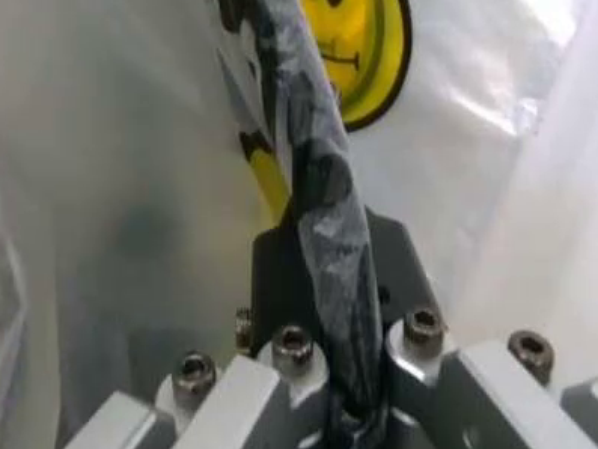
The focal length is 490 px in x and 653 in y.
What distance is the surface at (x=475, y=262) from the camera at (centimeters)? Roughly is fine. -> It's 33 centimeters away.
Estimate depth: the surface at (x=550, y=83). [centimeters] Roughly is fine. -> Somewhere near 28 centimeters.
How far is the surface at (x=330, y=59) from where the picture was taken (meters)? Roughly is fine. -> I'd say 0.33 meters.
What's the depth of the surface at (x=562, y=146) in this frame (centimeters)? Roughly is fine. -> It's roughly 31 centimeters from the lens.
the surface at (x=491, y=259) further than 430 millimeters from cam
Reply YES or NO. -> NO
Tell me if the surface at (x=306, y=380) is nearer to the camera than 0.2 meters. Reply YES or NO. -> YES
